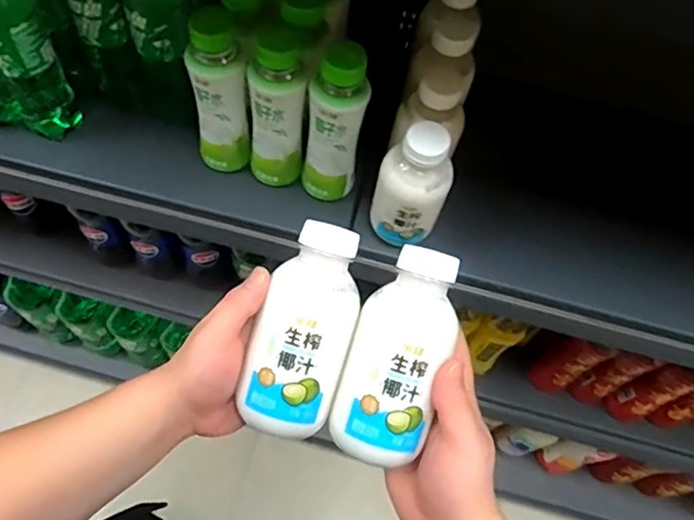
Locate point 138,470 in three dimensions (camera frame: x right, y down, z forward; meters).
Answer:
(-0.145, 0.145, 0.384)

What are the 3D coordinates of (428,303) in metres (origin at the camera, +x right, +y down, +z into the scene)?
(0.052, 0.029, 0.383)

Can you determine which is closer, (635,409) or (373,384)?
(373,384)

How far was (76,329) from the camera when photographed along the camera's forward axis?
1157mm

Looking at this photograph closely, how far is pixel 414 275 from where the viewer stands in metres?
0.390

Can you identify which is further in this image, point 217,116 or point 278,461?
point 278,461

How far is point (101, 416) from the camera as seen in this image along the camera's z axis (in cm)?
36.7

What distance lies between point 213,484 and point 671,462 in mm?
963

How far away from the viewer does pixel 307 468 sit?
1.336m

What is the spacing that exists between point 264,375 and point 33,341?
1.172 m

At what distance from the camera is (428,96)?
0.539m

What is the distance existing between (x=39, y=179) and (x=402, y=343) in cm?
49.9

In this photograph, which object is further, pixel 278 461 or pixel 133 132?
pixel 278 461

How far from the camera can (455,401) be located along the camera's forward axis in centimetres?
37.1

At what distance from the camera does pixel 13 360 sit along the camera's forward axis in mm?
1337

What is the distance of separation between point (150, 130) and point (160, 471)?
90.9cm

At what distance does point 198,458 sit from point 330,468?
31.6cm

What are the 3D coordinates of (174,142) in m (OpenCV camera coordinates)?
(-0.218, -0.147, 0.720)

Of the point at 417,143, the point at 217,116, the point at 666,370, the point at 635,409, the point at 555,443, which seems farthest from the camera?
the point at 555,443

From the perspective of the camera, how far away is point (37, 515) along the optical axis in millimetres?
341

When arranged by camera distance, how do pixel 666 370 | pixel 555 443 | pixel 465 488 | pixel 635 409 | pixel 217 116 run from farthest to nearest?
pixel 555 443
pixel 635 409
pixel 666 370
pixel 217 116
pixel 465 488

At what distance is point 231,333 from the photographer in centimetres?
37.9

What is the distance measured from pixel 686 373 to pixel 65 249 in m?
1.022
